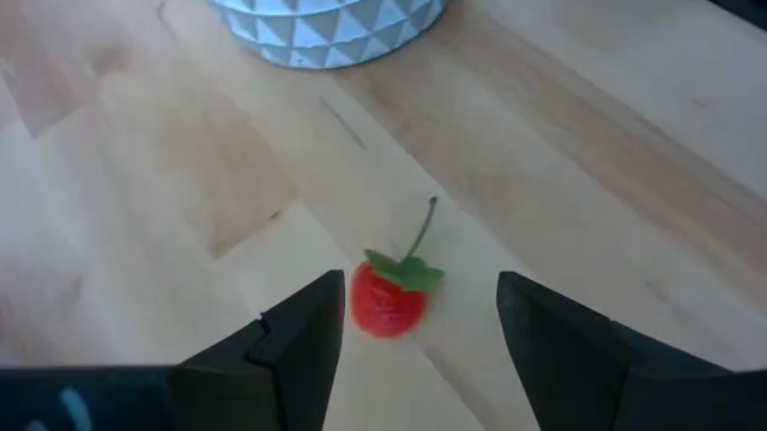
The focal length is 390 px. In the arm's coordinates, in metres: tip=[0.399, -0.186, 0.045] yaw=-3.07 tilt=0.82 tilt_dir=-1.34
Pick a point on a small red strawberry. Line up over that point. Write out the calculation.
Small red strawberry: at (386, 304)
Spot straight below the gripper: (430, 311)
Gap right in the image: about -0.014 m
Gap up in the image: about 0.000 m
Image right, in the arm's axes = (cos(yaw), sin(yaw)) = (cos(-3.07), sin(-3.07)) = (-0.997, -0.072)
Image up, in the arm's axes = (-sin(yaw), cos(yaw)) = (0.072, -0.997)
Move = gap right * image right + gap up * image up = -0.014 * (-0.997, -0.072) + 0.000 * (0.072, -0.997) = (0.014, 0.001) m
Target = tip + move = (0.399, -0.186) + (0.014, 0.001) = (0.413, -0.185) m
Length of the move = sqrt(0.014^2 + 0.001^2) = 0.014 m
Lined up before the move (within 0.02 m)? 0.014 < 0.02, so yes
